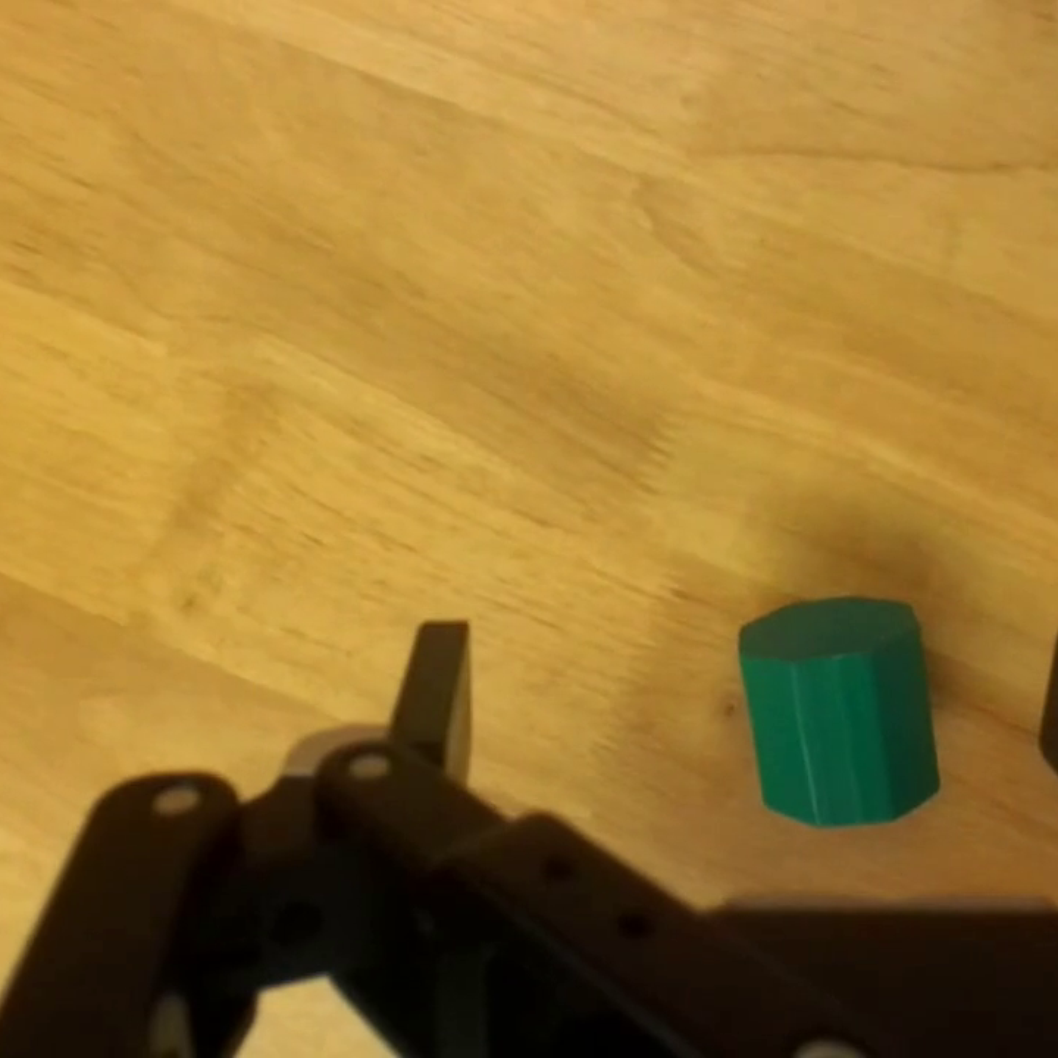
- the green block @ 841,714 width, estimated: 3.7 cm.
